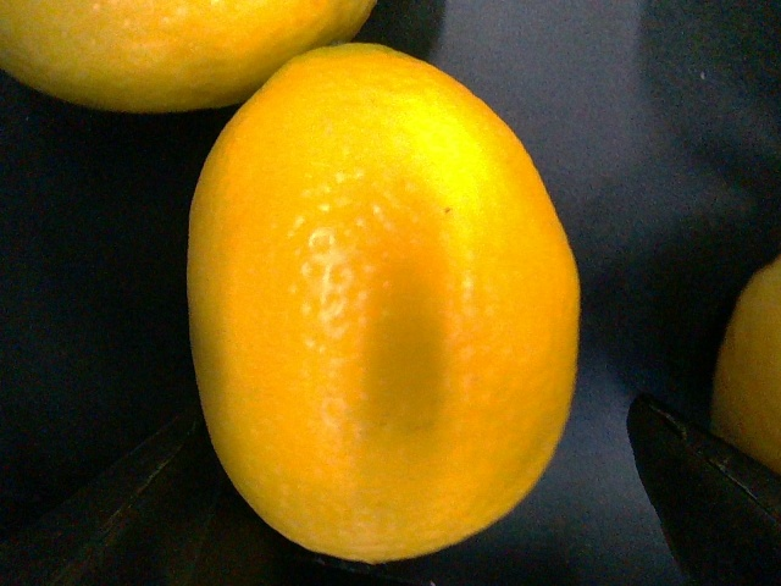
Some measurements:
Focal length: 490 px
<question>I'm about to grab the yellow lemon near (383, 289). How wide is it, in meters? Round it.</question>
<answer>0.06 m</answer>
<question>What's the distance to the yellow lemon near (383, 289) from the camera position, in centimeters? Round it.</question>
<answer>6 cm</answer>
